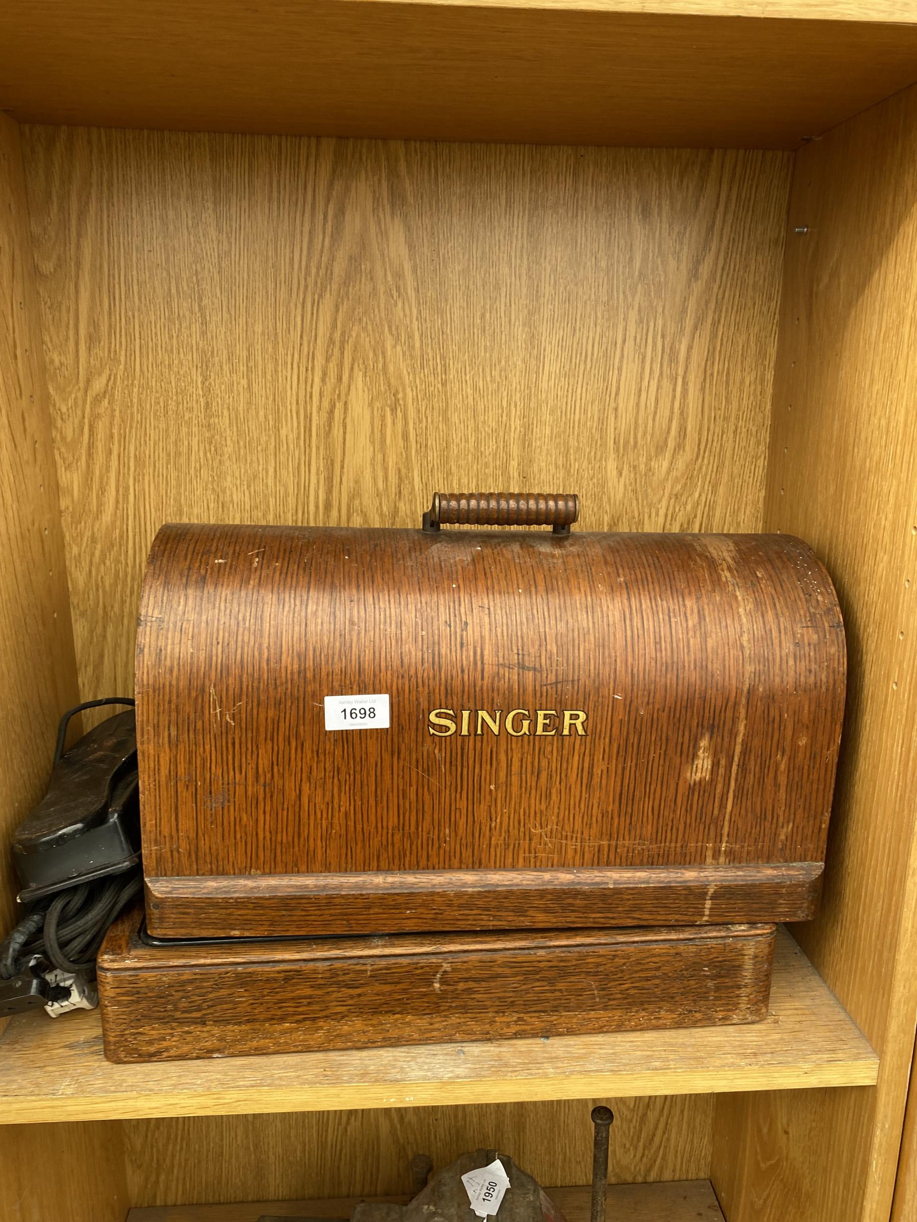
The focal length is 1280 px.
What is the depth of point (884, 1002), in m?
0.912
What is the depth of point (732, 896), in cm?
93.3
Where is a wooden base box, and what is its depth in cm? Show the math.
Position in the image: (421, 986)
Edge pixels: (103, 1001), (768, 971)
Apparent span = √((768 - 103)² + (1001 - 971)²) = 666 px
Real span ≈ 47.9 cm
Depth = focal length · real span / apparent span = 1280 · 47.9 / 666 = 92.1 cm
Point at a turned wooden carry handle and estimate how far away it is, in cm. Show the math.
Position in the image: (504, 510)
Edge pixels: (424, 513), (578, 510)
Apparent span = √((578 - 424)² + (513 - 510)²) = 154 px
Real span ≈ 11.2 cm
Depth = focal length · real span / apparent span = 1280 · 11.2 / 154 = 93.1 cm
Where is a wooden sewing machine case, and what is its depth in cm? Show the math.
Position in the image: (484, 729)
Edge pixels: (137, 733), (841, 714)
Apparent span = √((841 - 137)² + (733 - 714)²) = 704 px
Real span ≈ 49.4 cm
Depth = focal length · real span / apparent span = 1280 · 49.4 / 704 = 89.8 cm
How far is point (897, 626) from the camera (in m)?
0.890
